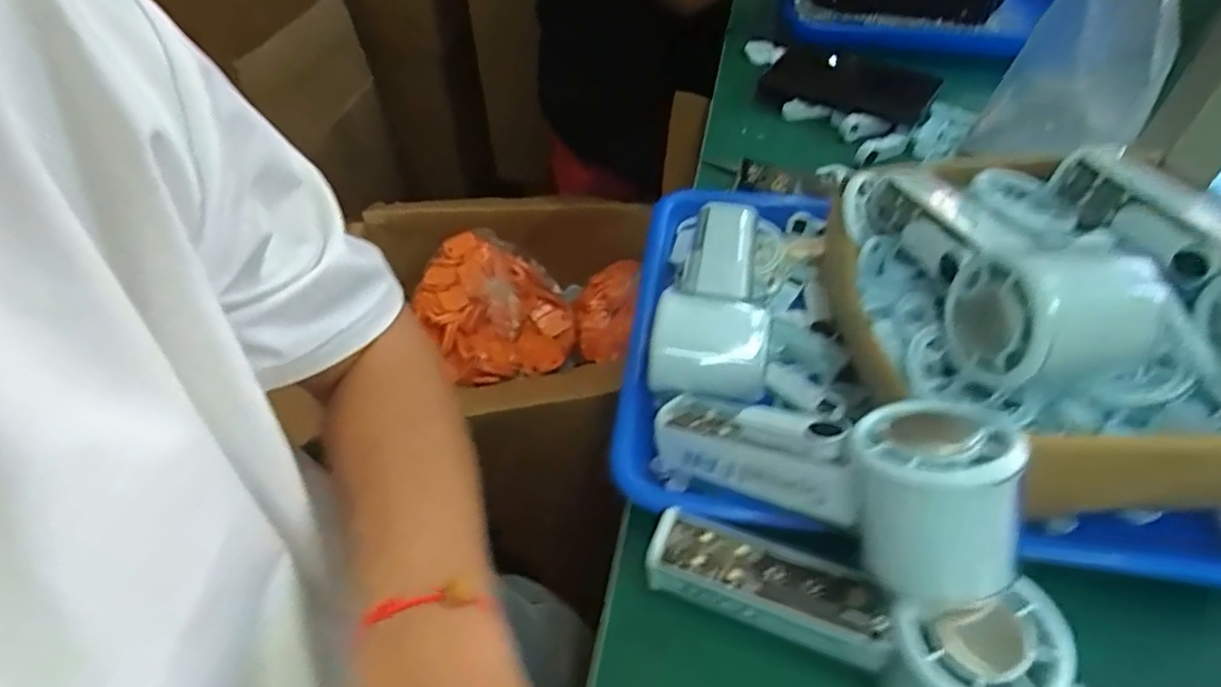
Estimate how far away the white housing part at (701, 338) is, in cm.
33.3
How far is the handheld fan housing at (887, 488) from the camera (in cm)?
27.2
